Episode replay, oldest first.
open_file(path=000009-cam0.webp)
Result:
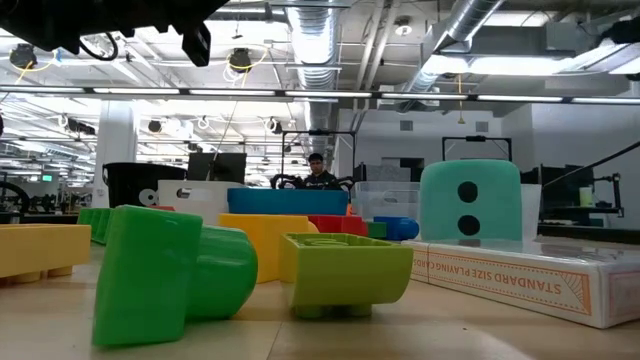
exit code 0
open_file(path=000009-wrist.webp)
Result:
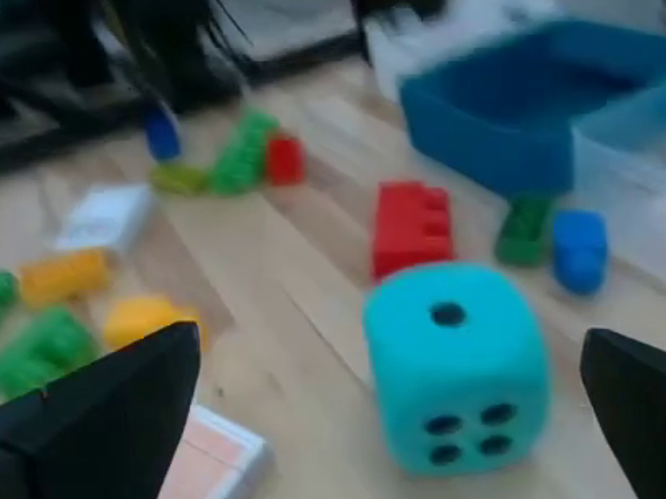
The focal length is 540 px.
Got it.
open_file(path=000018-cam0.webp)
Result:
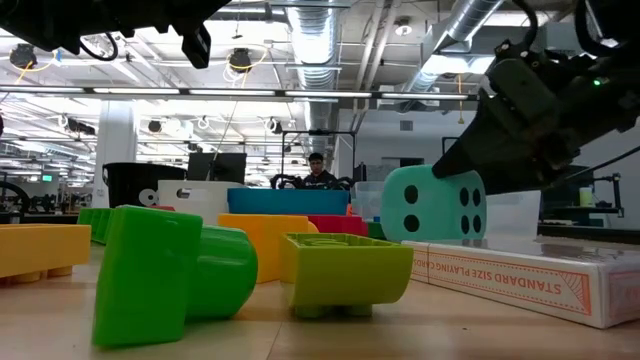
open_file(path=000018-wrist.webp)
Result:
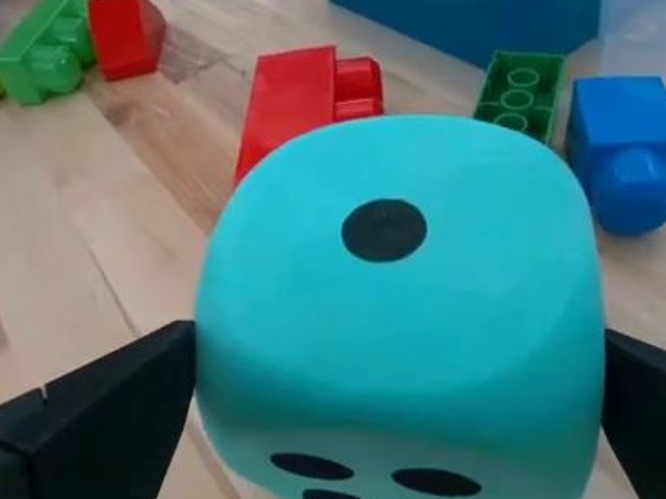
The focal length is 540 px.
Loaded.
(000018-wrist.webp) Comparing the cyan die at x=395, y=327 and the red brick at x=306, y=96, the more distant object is the red brick.
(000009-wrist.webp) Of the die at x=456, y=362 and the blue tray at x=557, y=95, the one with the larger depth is the blue tray.
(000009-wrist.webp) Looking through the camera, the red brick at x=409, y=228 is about sixteen inches away.
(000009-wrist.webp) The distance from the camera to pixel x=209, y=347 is fifteen inches.
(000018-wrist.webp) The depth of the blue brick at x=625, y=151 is seven inches.
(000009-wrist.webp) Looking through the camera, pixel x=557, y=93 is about twenty-four inches away.
